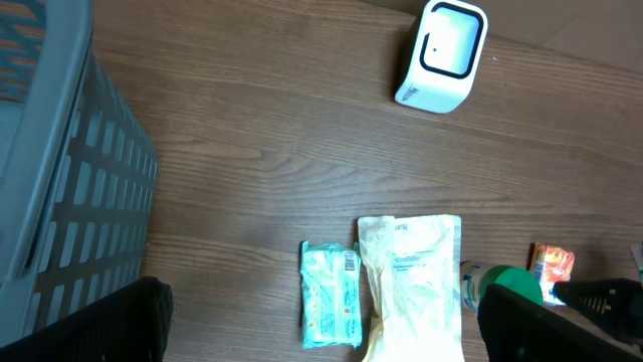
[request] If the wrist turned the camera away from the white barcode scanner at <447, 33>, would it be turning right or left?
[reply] Left.
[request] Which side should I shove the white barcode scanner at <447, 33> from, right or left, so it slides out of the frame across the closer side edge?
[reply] Left.
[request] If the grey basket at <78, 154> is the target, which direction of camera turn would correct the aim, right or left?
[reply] Left.
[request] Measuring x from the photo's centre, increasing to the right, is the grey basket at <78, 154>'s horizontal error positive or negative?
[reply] Negative.
